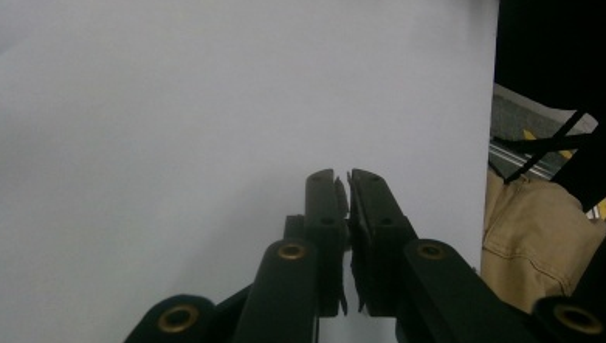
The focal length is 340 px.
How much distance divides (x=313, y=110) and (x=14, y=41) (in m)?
0.125

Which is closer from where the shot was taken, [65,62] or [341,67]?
[65,62]

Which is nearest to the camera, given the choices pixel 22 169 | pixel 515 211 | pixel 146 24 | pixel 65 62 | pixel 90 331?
pixel 90 331

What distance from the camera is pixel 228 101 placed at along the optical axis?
14.8cm

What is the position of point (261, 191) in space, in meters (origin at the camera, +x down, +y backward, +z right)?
(0.008, -0.126, -0.015)

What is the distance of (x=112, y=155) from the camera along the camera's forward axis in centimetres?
12.0

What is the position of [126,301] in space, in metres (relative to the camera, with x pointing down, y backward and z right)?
(0.037, -0.095, -0.050)

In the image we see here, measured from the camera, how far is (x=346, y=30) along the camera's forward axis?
0.202 m

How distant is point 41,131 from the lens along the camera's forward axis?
0.119m

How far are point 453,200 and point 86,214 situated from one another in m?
0.140

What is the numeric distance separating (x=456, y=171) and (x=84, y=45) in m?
0.175

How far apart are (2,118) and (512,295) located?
304 millimetres

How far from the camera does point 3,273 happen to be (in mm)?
92

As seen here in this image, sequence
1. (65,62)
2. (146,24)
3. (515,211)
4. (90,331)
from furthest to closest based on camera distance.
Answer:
1. (515,211)
2. (146,24)
3. (65,62)
4. (90,331)

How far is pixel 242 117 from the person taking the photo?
144 mm

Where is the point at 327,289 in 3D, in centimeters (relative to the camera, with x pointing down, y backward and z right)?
(2.5, -7.1, 0.5)

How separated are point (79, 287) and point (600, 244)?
35.6cm

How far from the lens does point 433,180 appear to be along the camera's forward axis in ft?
0.491

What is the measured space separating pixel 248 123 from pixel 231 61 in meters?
0.040

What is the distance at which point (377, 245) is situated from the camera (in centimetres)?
6.9

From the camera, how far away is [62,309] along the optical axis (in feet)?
0.297

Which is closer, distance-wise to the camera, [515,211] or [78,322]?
[78,322]

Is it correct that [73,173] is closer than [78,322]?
No
